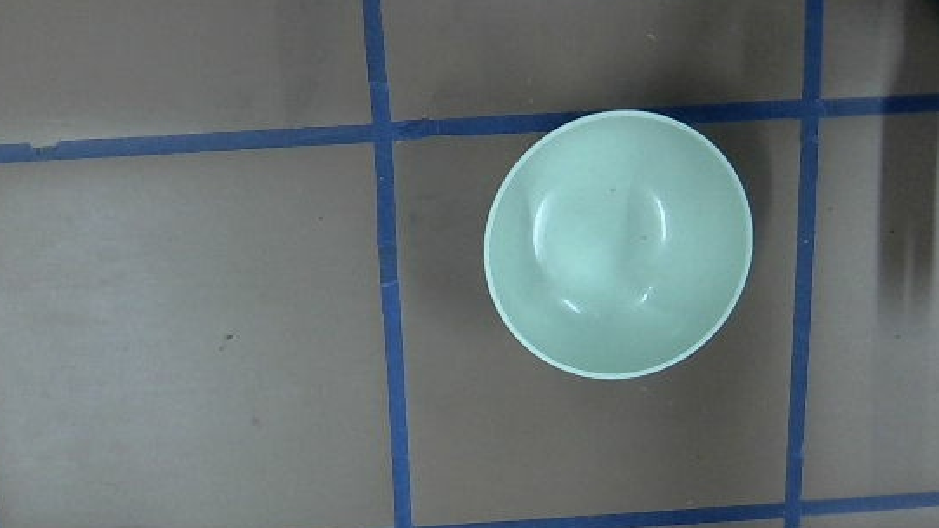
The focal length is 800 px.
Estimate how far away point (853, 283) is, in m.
0.467
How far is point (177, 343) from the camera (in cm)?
46.0
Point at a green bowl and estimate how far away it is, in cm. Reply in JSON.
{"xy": [620, 230], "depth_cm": 45.4}
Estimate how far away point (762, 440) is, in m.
0.484
